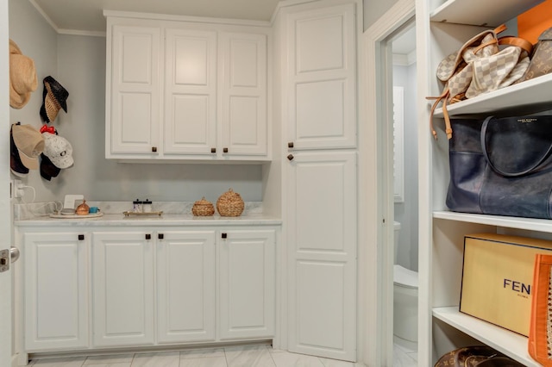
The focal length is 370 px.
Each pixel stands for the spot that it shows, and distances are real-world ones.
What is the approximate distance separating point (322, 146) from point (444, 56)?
1266 millimetres

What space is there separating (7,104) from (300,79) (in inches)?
74.5

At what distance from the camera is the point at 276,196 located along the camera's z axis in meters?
2.74

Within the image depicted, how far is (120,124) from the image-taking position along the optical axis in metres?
2.78

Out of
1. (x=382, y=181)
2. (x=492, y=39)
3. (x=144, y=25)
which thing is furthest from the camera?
(x=144, y=25)

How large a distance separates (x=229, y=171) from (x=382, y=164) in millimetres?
1404

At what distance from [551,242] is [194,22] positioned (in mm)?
2725

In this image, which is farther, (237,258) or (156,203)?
(156,203)

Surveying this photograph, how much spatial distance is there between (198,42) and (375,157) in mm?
1635

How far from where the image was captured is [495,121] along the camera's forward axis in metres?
1.04

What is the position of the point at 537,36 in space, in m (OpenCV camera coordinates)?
(0.77, -0.43, 1.08)

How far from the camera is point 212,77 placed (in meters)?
2.89

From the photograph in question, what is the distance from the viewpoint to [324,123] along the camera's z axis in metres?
2.50

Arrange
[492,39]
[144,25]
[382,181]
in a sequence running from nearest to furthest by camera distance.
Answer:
[492,39], [382,181], [144,25]

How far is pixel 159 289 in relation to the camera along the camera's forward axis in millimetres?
2557

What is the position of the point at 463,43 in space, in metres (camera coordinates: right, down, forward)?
(0.65, -0.49, 1.28)

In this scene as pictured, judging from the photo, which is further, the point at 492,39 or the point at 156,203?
the point at 156,203

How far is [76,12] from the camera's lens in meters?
2.79

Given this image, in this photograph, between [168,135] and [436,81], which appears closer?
[436,81]

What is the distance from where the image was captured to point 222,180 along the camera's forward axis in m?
3.24

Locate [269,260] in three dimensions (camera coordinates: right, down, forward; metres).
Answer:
(-0.05, 0.55, 2.63)

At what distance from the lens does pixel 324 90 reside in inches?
98.3

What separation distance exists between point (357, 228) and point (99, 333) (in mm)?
1880
